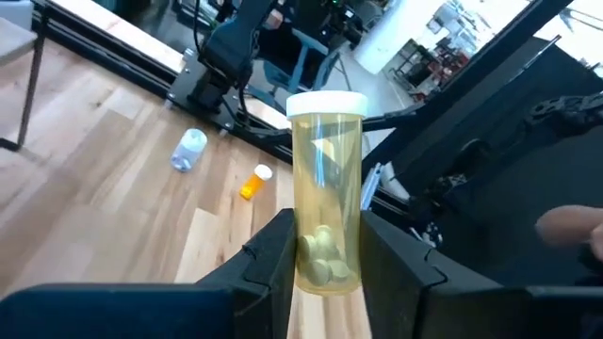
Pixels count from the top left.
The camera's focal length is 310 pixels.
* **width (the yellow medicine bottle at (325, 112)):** 2.2cm
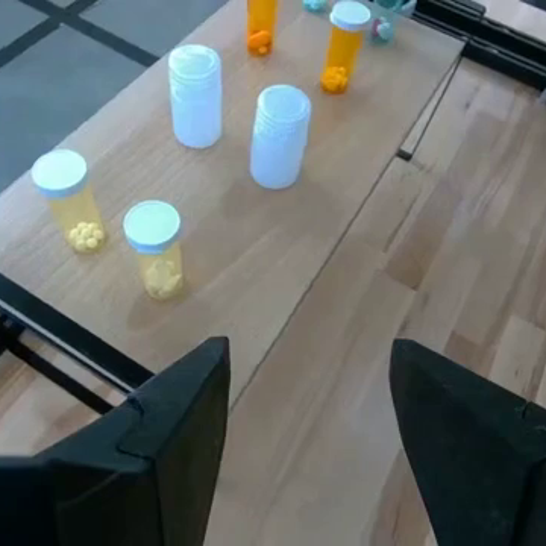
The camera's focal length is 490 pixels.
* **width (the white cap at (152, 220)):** 2.7cm
